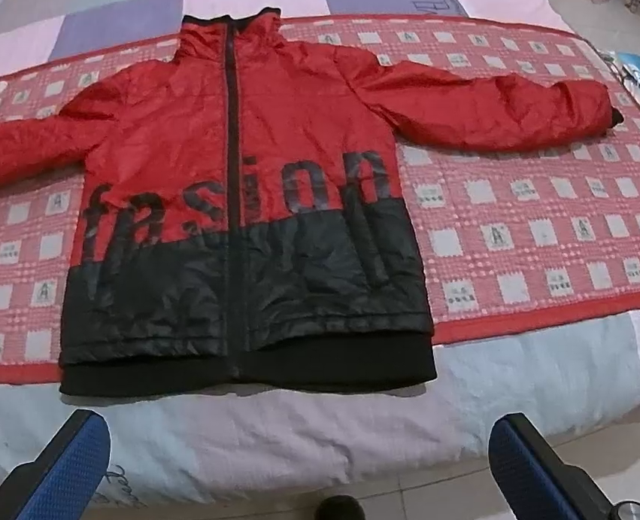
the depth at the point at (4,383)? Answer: 46.7 cm
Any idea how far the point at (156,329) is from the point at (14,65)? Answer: 79.6 cm
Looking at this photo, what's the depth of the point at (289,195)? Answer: 53.7 cm
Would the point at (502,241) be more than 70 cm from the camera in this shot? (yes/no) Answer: No
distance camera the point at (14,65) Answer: 79.5 cm
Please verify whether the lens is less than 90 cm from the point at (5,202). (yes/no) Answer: Yes
